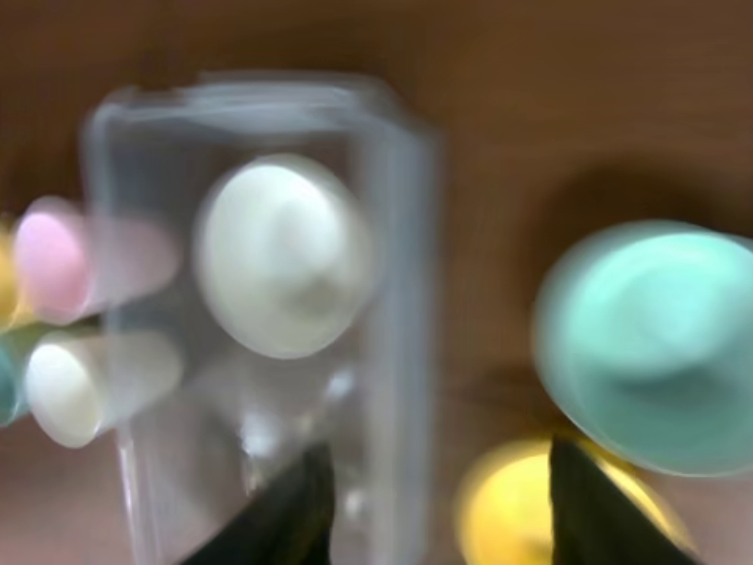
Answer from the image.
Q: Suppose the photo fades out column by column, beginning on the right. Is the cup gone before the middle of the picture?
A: No.
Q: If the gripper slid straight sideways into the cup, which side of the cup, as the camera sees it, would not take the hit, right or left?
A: Left.
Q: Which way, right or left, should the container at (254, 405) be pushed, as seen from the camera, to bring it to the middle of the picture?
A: Right.
